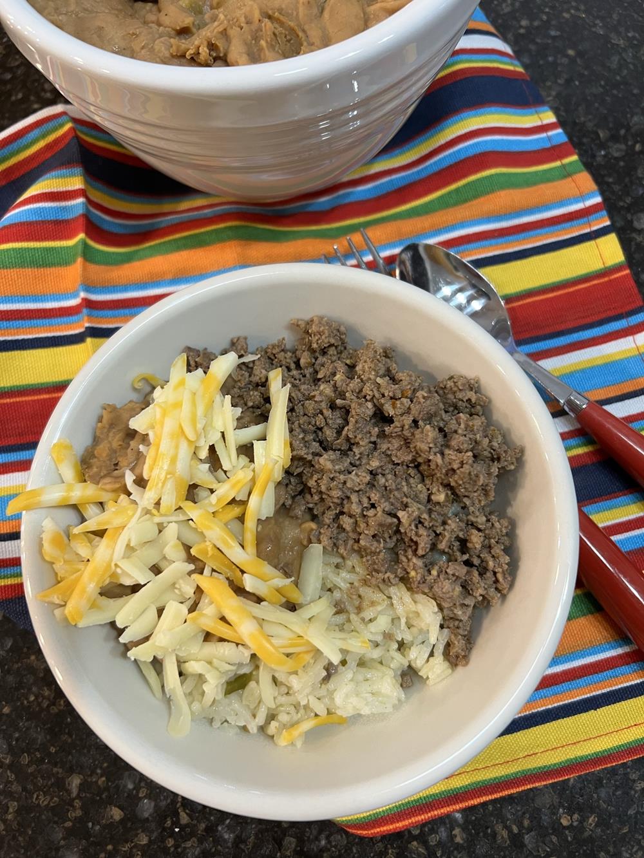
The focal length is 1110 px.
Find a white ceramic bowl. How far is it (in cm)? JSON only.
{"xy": [426, 710], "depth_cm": 30.1}
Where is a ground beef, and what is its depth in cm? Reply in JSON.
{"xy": [390, 466], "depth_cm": 30.6}
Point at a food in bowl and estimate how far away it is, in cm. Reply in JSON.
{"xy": [301, 543], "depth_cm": 30.7}
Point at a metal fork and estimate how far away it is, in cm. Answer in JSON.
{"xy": [358, 255], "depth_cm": 36.0}
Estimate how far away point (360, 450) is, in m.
0.306
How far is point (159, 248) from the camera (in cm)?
37.4
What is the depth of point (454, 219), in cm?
37.5
